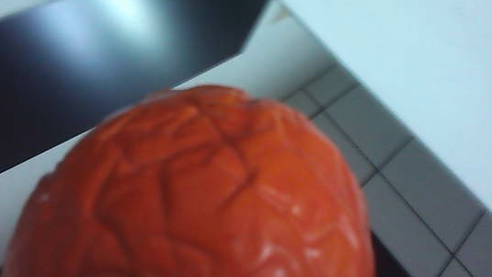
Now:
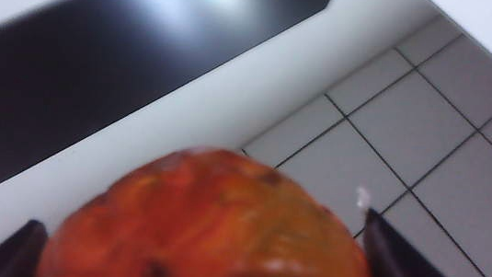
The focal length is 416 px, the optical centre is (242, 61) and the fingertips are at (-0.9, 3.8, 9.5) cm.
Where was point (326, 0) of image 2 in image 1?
[239, 44]
